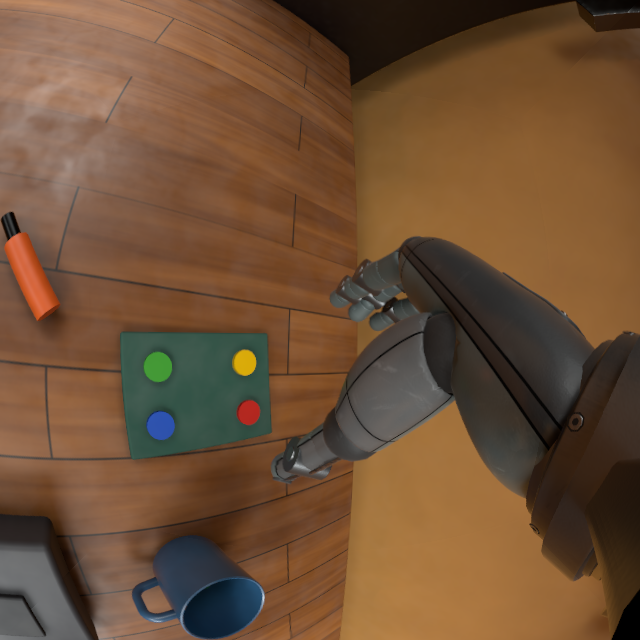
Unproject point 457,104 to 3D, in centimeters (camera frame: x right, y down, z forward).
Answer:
(37.2, -58.3, 58.6)

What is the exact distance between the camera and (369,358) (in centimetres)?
9.6

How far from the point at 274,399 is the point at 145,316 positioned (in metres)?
0.193

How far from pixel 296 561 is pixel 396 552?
385 mm

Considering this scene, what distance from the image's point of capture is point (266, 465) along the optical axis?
35.2 centimetres

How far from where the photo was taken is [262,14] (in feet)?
1.271

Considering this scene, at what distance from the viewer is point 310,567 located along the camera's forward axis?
1.253 ft

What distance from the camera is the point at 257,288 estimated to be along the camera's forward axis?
0.368m

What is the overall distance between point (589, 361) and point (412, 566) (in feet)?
2.658

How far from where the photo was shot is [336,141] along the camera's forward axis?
0.515 metres

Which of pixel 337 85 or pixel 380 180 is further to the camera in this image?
pixel 380 180

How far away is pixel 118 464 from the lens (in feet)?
0.733

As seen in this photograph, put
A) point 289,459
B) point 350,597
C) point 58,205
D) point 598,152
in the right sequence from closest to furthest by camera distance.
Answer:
point 289,459, point 58,205, point 598,152, point 350,597

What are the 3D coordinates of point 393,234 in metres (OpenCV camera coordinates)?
(0.188, -0.219, 0.716)

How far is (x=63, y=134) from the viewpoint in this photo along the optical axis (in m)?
0.185

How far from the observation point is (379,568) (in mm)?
601

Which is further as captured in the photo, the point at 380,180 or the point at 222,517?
the point at 380,180

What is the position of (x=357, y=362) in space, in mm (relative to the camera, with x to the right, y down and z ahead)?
(13, 15, 103)

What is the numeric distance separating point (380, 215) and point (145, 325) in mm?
660

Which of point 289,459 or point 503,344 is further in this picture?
point 289,459

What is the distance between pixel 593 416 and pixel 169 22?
61.4cm

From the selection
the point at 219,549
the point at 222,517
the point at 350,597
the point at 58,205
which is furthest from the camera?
the point at 350,597

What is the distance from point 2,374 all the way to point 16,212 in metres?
0.153
